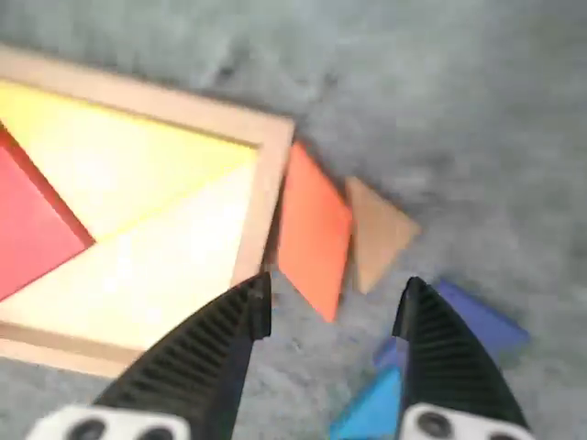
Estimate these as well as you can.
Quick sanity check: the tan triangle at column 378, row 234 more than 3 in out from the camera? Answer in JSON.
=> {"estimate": true}
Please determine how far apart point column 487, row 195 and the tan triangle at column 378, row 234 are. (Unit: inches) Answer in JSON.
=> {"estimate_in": 1.8}
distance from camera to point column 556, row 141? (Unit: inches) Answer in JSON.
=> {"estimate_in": 6.2}
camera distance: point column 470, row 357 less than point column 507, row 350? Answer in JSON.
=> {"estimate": true}
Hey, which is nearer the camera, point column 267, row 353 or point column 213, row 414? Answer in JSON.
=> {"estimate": "point column 213, row 414"}
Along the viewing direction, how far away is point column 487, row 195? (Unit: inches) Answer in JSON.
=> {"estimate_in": 6.4}
